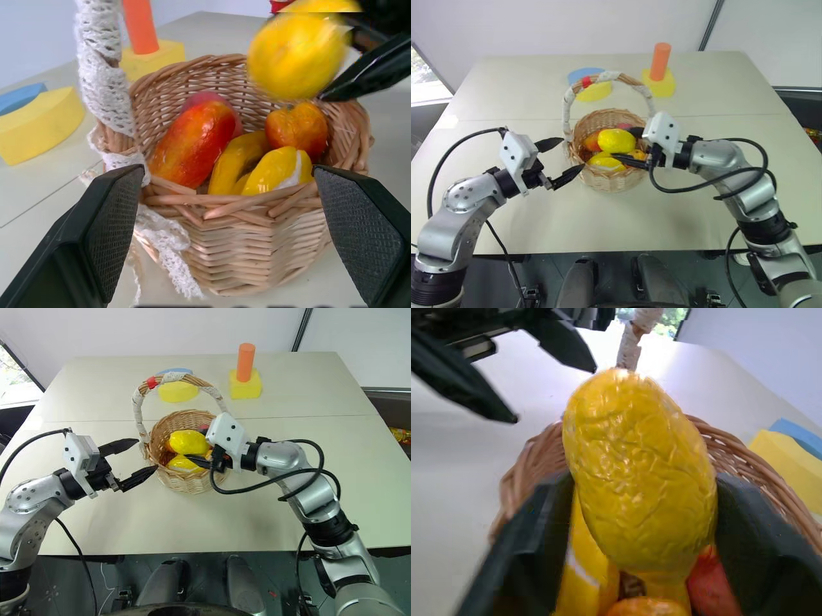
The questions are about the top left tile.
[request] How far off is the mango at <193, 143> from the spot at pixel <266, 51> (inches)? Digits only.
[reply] 3.7
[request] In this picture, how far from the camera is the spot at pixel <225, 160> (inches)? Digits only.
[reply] 9.0
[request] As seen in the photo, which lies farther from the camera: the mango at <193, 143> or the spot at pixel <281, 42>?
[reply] mango at <193, 143>
